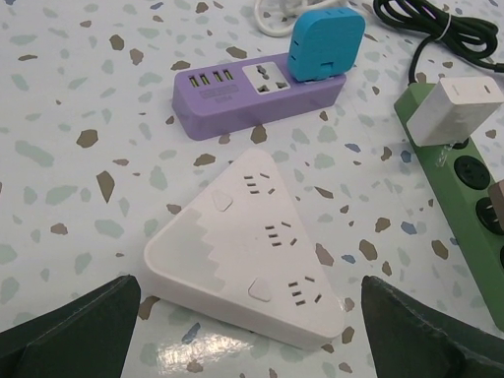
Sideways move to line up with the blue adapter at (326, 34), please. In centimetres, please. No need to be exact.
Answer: Maybe 6 centimetres to the right.
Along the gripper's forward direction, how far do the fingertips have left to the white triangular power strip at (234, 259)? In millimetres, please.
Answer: Looks like 60 millimetres.
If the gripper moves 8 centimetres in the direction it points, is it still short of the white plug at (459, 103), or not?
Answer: yes
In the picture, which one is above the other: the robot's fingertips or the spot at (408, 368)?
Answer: In the picture, the robot's fingertips are above the spot at (408, 368).
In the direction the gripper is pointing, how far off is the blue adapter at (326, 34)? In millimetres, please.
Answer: Approx. 237 millimetres.
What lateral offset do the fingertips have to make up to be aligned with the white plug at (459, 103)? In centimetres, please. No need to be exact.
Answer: About 16 centimetres to the right, I think.
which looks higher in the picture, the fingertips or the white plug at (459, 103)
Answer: The white plug at (459, 103) is higher in the picture.
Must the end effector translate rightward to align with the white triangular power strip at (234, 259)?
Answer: no
